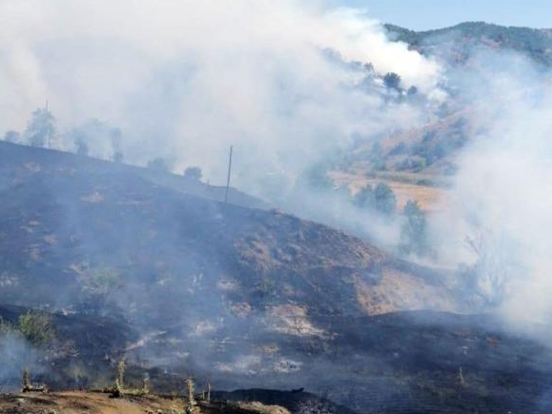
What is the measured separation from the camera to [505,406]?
3213 centimetres

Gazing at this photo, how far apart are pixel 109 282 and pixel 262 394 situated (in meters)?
23.9

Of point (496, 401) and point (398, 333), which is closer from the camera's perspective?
point (496, 401)

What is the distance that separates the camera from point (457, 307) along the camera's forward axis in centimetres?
6175

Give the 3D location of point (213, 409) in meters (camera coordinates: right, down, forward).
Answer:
(-2.43, 7.85, 22.48)

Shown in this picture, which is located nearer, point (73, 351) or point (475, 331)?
point (73, 351)

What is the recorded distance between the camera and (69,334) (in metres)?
39.5

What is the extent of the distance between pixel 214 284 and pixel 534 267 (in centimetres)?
4197

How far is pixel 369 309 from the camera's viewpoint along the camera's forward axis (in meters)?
57.3

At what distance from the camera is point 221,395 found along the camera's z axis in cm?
3006

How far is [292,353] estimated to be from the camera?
42.3 meters

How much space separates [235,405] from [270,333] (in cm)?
2219

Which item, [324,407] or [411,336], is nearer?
[324,407]

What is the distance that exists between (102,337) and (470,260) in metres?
53.5

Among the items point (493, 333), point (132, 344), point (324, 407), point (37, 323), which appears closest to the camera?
point (324, 407)

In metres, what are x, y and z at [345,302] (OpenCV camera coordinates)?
(6.91, 9.53, 57.43)

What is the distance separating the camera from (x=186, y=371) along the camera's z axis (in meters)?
36.9

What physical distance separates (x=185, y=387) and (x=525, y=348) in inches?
1080

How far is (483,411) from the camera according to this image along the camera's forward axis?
31.3 metres

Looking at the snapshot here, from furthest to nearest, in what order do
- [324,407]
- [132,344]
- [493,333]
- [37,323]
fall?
[493,333] → [132,344] → [37,323] → [324,407]

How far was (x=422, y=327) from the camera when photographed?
49163 millimetres

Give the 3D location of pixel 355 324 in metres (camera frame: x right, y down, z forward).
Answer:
(6.86, 10.22, 50.19)

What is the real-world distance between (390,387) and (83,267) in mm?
33594
